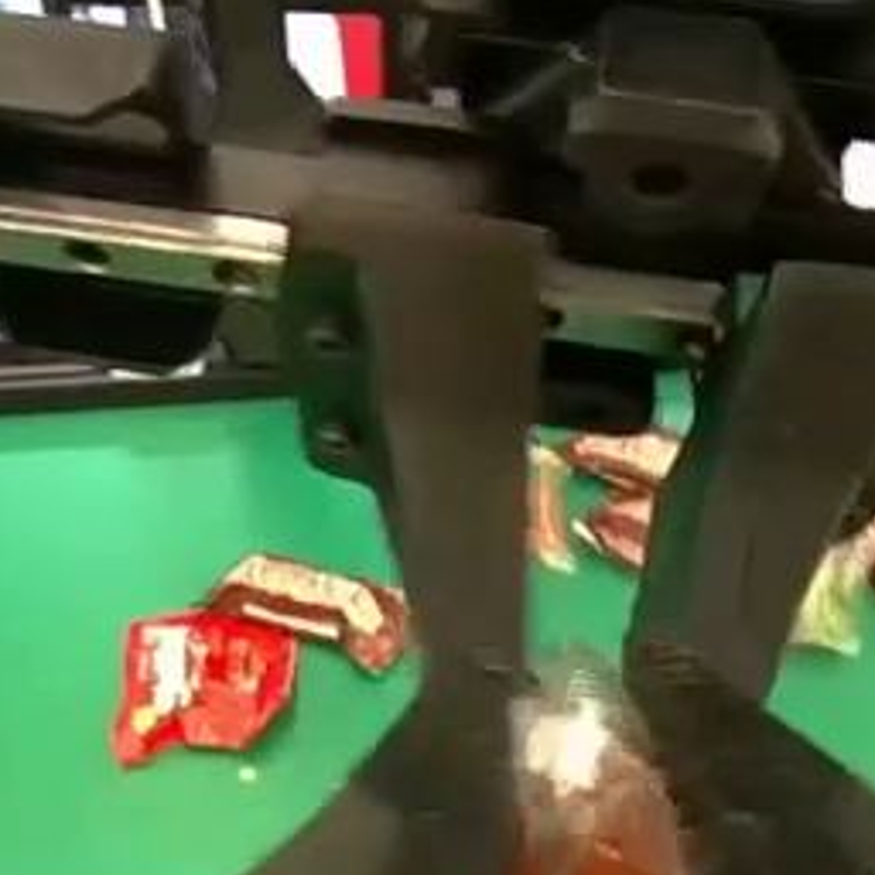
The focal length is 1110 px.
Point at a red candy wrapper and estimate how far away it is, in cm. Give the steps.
Pixel: (210, 664)
Edge pixels: (124, 688), (292, 688)
Span in pixels = 292 − 124 = 168 px
Actual span ≈ 6.6 cm
Distance = focal length × actual span ÷ span in pixels = 1110 × 6.6 ÷ 168 = 43.6 cm
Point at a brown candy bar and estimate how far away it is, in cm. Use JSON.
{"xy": [340, 610], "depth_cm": 45.3}
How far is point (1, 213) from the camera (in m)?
0.144
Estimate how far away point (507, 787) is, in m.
0.073
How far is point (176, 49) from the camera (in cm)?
13.3
